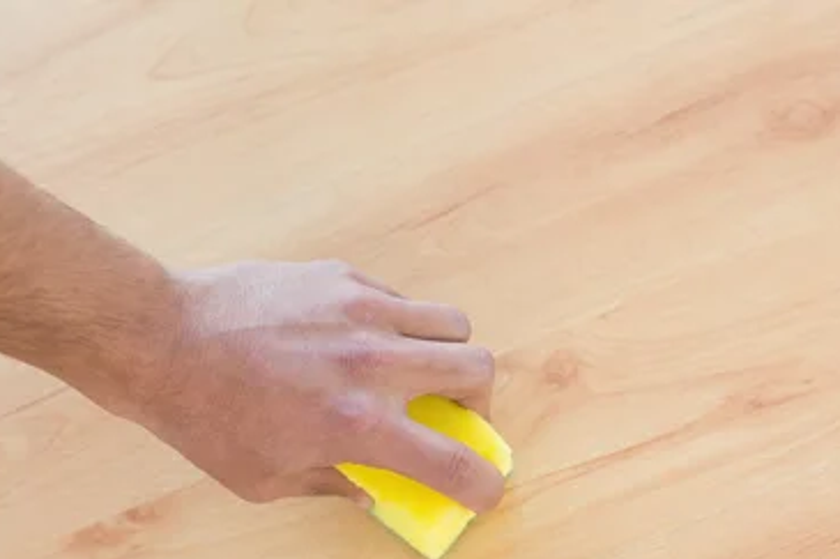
Check whether the distance from the camera to the spot at 544,277 is below 500 mm. No
Depth to the yellow sponge, please. I need it in mm. Digits only. 942
what is distance of the spot at 836,387 to the camera
I need it in mm. Digits only. 969
